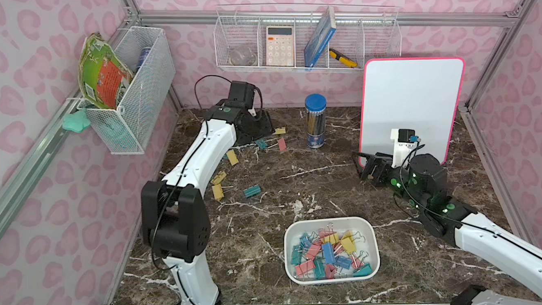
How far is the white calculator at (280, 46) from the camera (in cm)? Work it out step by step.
Edges: (280, 24), (280, 67)
Actual size ≈ 13.1 cm
Size in pixels = 67 − 24 = 43 px
Focal length ≈ 310 px
Distance = focal length × actual size / size in pixels = 310 × 13.1 / 43 = 94.4 cm
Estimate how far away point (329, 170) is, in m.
1.04
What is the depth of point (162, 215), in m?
0.53
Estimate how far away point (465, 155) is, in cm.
107.8
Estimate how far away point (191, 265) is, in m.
0.52
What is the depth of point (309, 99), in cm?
96.6
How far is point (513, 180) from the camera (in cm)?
104.1
